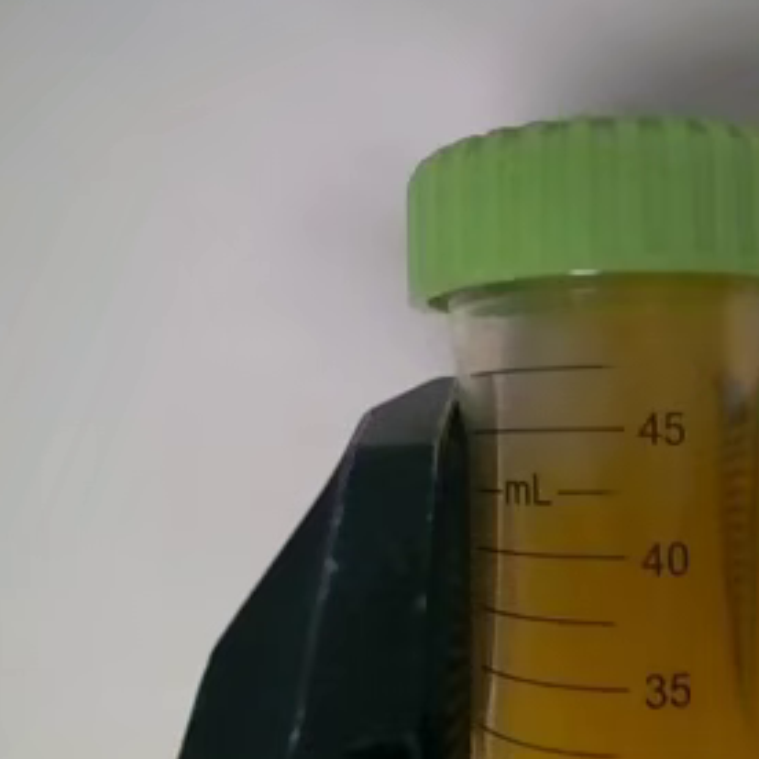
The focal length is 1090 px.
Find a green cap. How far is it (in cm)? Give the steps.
Location: (658, 196)
Edge pixels: (607, 119), (611, 273)
Apparent span = sqrt((611 - 607)^2 + (273 - 119)^2) = 154 px
True span: about 1.2 cm
Depth = focal length * true span / apparent span = 1090 * 1.2 / 154 = 8.5 cm
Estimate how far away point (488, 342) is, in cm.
8.9
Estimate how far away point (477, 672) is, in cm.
8.8
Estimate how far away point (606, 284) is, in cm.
8.4
